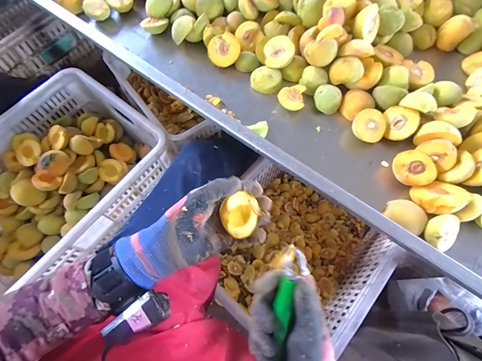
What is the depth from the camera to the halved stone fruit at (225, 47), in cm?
54.8
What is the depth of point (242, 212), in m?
0.34
